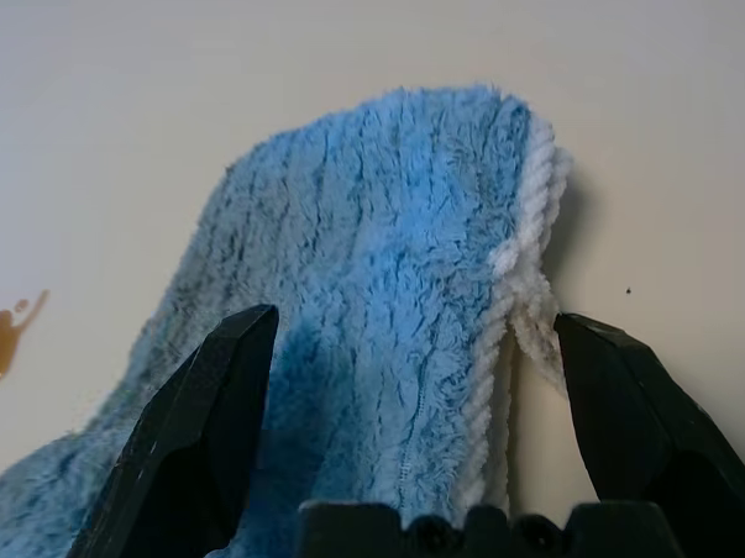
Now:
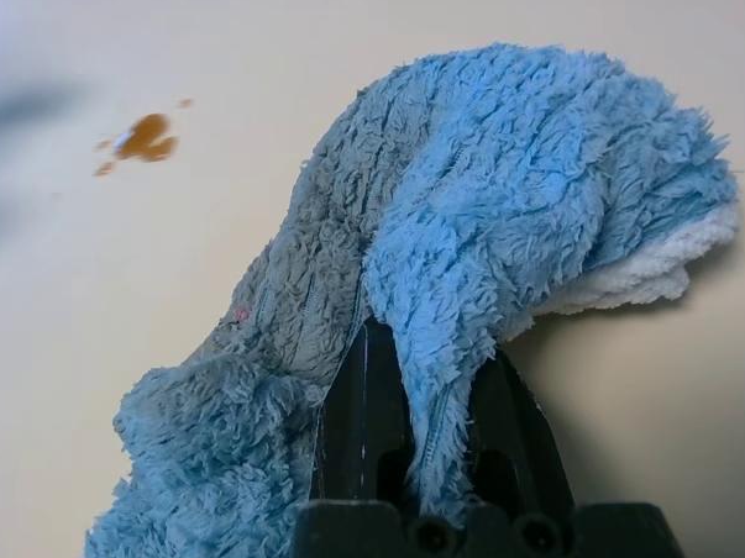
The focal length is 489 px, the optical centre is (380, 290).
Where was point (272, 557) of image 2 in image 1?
out of view
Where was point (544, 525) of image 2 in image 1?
on the gripper
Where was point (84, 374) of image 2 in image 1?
out of view
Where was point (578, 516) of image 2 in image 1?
on the gripper
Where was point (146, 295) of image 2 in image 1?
out of view
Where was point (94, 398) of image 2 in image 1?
out of view
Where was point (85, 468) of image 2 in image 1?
out of view
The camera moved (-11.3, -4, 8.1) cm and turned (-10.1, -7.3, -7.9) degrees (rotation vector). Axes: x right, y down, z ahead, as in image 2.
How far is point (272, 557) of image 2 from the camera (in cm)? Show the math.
Same point in image 1: out of view, so can't triangulate
Estimated depth ~ 8.9 cm
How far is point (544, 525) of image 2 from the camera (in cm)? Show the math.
Same point in image 1: it moves with the camera, so can't triangulate
Estimated depth ~ 6.2 cm
